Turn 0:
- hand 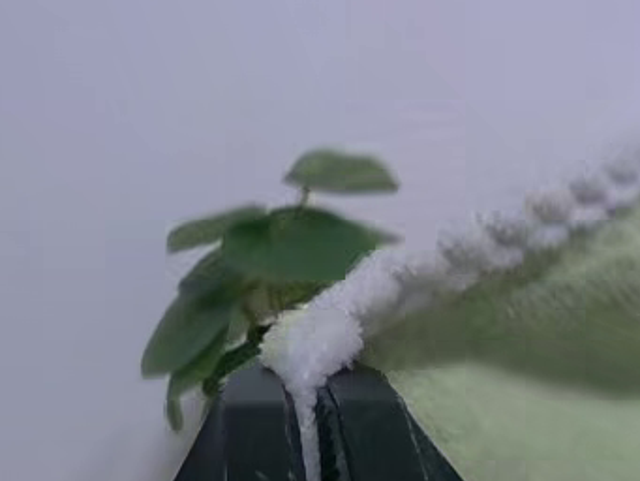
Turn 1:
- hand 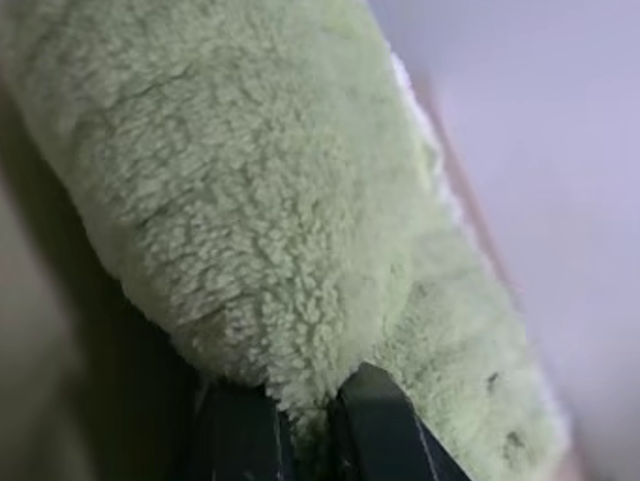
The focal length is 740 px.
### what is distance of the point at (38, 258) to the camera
4.0 in

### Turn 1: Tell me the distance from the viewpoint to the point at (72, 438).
3.6 in

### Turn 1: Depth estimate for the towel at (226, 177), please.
3.3 in

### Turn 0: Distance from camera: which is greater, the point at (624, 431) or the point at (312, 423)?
The point at (624, 431)

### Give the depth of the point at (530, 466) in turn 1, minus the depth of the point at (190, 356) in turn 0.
-10.7 in

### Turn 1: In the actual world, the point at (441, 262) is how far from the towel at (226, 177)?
2.1 in

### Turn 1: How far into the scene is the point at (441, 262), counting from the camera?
5.0 in

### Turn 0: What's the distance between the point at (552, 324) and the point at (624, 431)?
0.7 in

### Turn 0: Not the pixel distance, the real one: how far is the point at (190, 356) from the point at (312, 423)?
12.9 in

